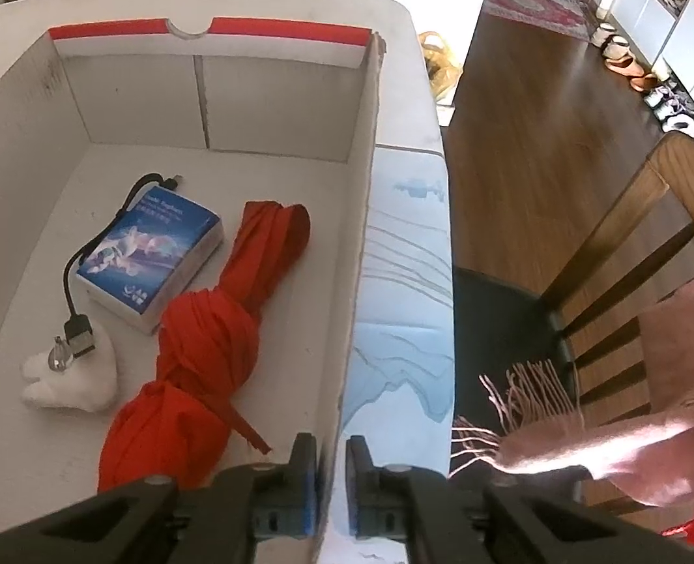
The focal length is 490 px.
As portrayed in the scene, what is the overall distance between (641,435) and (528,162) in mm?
1244

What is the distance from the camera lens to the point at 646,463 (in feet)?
1.282

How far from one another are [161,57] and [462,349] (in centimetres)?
50.8

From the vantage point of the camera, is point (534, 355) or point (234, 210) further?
point (534, 355)

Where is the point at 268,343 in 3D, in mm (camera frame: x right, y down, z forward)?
(-42, 32, 253)

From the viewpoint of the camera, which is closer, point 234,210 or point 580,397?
point 234,210

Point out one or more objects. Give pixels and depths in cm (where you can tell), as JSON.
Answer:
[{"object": "blue packet", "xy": [151, 258], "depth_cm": 24.5}, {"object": "red umbrella", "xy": [200, 343], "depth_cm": 20.6}, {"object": "red-and-white box", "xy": [363, 199]}]

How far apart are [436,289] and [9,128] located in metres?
0.276

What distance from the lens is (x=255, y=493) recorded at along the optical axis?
0.280 feet

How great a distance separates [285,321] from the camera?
0.856 feet

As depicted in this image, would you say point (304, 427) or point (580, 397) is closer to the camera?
point (304, 427)

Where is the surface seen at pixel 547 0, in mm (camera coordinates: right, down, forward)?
(1139, -1639, 2274)

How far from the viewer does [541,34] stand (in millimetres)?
2042

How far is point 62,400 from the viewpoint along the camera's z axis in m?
0.206

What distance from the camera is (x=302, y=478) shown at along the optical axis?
0.095 m

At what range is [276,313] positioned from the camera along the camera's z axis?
26.3 centimetres

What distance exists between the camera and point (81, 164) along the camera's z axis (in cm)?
31.2

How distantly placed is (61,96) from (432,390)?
0.993 ft
